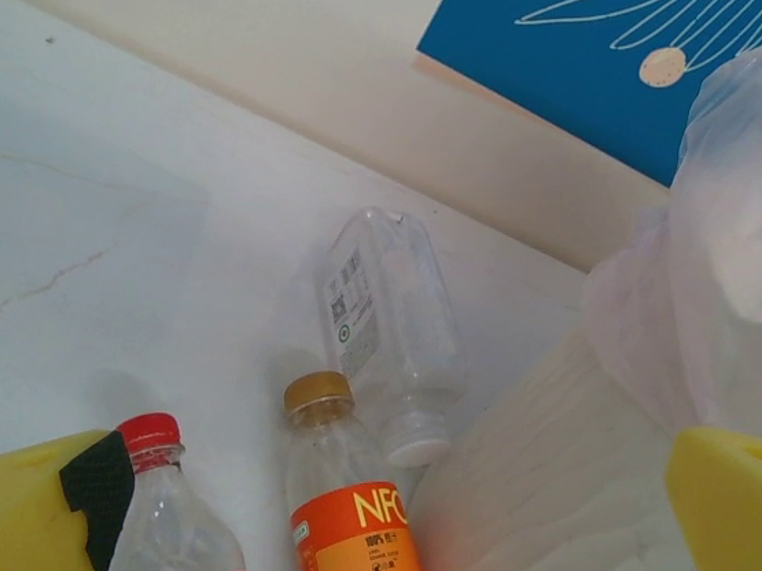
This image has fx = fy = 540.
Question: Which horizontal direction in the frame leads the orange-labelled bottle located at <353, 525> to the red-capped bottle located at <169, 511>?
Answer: Left

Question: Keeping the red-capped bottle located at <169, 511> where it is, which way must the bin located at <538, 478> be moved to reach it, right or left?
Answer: Left

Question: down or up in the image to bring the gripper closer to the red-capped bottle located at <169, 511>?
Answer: Down

